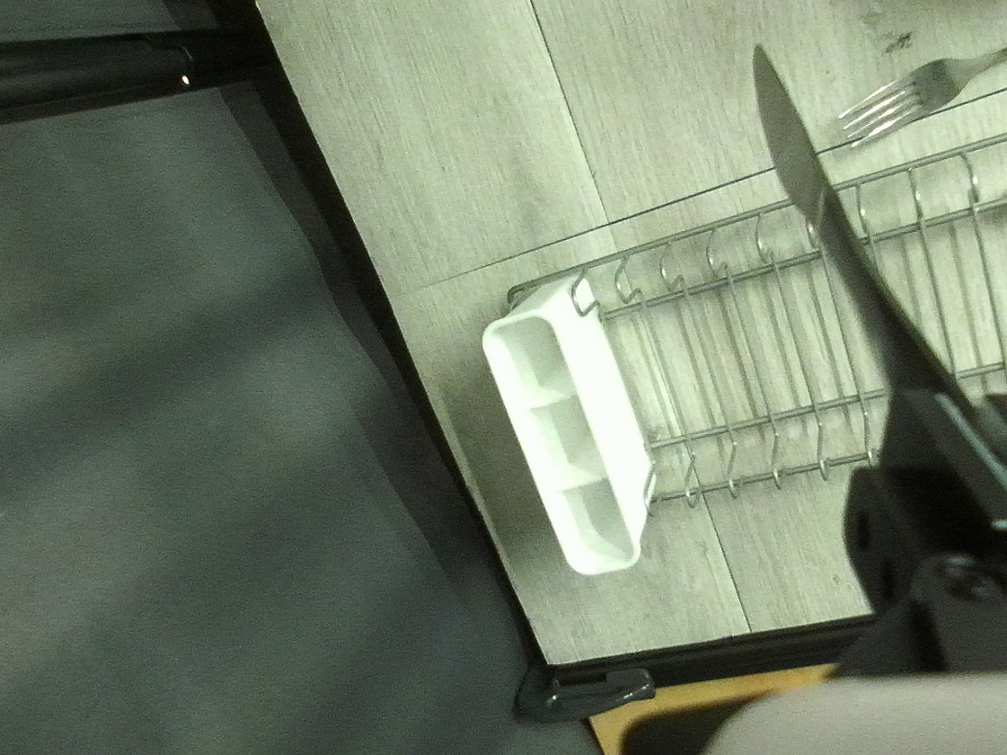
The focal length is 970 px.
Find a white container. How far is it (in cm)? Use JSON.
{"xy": [543, 344], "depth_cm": 53.6}
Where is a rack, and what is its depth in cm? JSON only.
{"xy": [729, 320], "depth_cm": 58.1}
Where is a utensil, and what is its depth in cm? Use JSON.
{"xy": [932, 84], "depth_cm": 50.2}
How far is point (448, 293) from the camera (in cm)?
62.1
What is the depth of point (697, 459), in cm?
62.6
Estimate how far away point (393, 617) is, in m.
0.612
